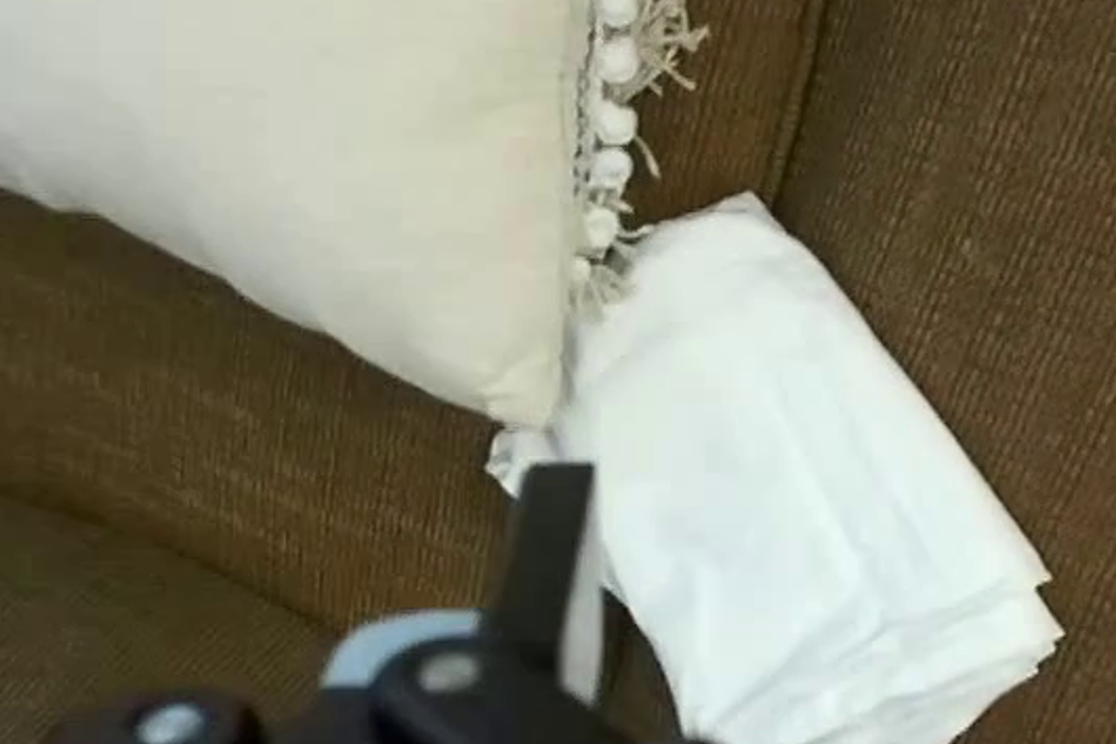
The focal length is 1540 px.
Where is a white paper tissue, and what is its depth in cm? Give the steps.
Location: (831, 572)
Edge pixels: (630, 615), (919, 398)
Size in pixels = sqrt((919 - 630)^2 + (615 - 398)^2) = 361 px
Actual size: about 12.9 cm
Distance from the camera = focal length * actual size / size in pixels = 1540 * 12.9 / 361 = 55.0 cm
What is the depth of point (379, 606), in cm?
63.4
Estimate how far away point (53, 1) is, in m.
0.481
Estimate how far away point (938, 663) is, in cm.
52.5
